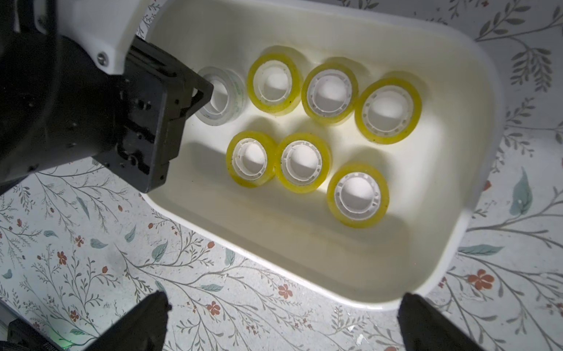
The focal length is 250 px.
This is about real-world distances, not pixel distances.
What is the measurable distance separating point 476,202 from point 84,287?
17.60 inches

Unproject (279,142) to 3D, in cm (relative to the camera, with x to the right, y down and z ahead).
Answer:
(-0.1, -2.9, 23.0)

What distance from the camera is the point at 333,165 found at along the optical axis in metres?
0.216

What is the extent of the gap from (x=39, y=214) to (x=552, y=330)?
57.7 centimetres

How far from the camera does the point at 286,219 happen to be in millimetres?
234

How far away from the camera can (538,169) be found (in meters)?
0.171

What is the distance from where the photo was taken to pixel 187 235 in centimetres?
27.9

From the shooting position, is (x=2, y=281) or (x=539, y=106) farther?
(x=2, y=281)

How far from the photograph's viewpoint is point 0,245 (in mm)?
400

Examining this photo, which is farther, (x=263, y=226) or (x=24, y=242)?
(x=24, y=242)

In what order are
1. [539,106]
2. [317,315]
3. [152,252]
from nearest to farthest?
[539,106] < [317,315] < [152,252]

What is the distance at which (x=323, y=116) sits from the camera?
19.9 cm

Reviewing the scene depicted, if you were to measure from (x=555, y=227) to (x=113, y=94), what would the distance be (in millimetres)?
295

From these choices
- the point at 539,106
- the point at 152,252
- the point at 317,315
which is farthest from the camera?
the point at 152,252

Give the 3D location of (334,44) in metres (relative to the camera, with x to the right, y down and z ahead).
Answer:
(0.039, -0.090, 0.177)

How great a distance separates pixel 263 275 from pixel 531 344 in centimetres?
21.9

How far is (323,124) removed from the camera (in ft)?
0.707

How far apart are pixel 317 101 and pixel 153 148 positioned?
136 mm

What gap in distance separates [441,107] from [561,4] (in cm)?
9.1

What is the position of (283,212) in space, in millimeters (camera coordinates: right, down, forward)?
(2, 32, 235)

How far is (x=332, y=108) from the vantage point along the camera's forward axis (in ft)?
0.684

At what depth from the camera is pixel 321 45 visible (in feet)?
0.617
